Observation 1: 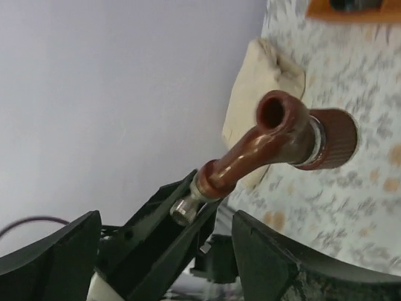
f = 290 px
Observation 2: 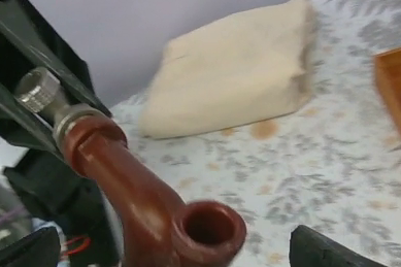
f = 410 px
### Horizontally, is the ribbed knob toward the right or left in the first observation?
Right

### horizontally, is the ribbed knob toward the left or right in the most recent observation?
Left

